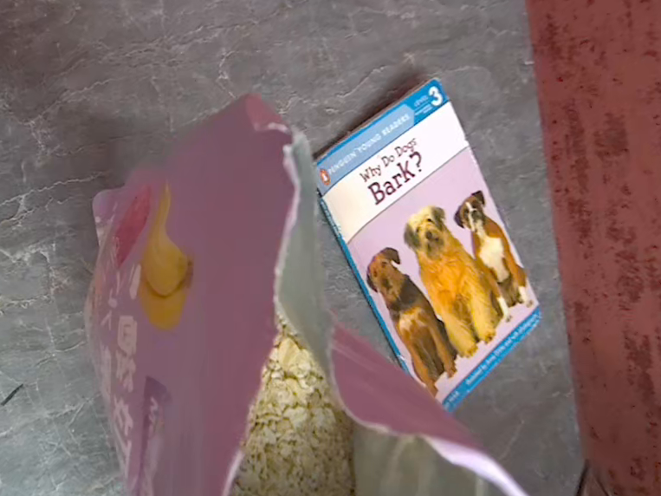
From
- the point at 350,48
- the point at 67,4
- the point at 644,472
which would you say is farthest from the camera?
the point at 644,472

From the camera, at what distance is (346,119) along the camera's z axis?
0.487 m

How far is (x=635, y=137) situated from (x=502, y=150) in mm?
141

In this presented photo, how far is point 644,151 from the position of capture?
25.51 inches

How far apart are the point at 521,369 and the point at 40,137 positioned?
466 mm

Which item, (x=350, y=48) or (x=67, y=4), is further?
(x=350, y=48)

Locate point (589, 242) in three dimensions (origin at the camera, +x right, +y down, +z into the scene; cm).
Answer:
(25.9, -0.7, 69.2)

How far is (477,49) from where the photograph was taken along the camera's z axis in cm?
59.9

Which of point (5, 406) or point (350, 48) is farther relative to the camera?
point (350, 48)

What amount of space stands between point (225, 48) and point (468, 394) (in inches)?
13.46

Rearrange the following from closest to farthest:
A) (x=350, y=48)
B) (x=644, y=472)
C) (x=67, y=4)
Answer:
(x=67, y=4), (x=350, y=48), (x=644, y=472)

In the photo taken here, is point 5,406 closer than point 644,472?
Yes

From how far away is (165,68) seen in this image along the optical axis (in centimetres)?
38.4

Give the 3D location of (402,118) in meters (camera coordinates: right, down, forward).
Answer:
(0.052, -0.099, 0.499)

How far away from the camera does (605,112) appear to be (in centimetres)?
67.2

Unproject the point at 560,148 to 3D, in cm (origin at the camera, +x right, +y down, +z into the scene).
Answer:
(23.8, -10.3, 70.8)

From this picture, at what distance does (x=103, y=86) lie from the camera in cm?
35.4

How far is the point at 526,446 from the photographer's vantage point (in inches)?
23.24

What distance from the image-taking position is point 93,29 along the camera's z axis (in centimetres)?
35.3

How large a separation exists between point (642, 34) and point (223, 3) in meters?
0.432

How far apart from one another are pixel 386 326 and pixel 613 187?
12.62 inches

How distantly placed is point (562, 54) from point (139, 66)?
499 millimetres

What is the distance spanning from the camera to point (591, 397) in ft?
2.311
